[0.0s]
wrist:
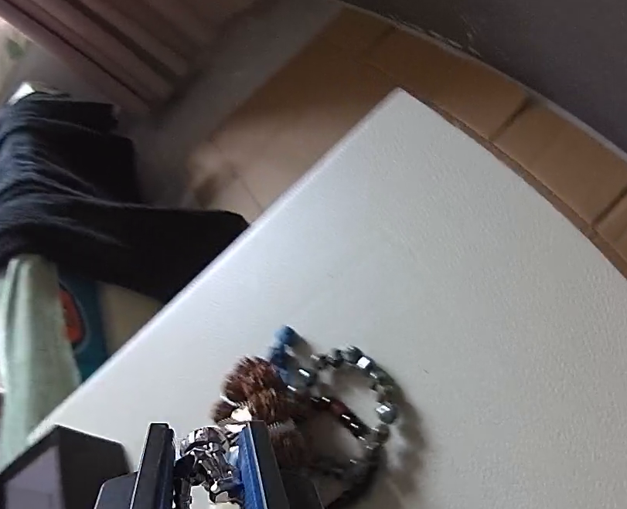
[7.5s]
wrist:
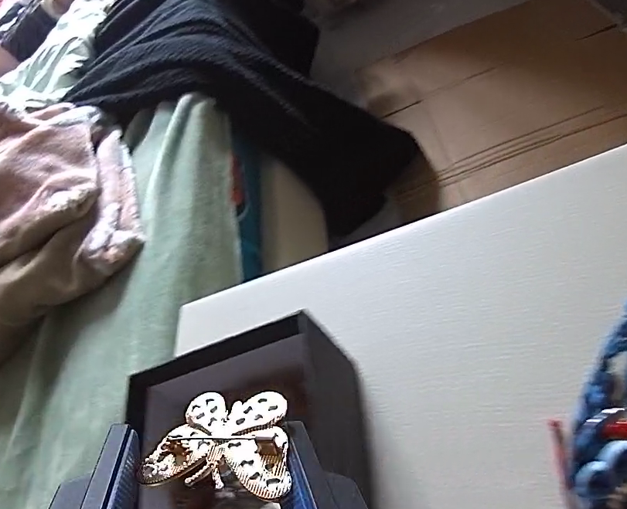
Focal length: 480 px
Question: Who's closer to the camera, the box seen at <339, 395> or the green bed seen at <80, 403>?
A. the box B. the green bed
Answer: A. the box

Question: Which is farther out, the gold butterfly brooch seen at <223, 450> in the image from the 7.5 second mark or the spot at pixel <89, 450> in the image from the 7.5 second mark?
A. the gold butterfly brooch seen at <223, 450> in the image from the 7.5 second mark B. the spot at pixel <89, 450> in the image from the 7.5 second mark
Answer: B. the spot at pixel <89, 450> in the image from the 7.5 second mark

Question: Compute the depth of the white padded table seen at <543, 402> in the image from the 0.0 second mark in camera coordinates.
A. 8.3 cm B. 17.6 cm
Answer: B. 17.6 cm

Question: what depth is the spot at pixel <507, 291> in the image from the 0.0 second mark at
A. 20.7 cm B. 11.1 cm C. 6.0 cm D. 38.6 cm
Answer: A. 20.7 cm

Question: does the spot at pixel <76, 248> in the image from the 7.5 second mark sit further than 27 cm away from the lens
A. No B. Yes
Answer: B. Yes

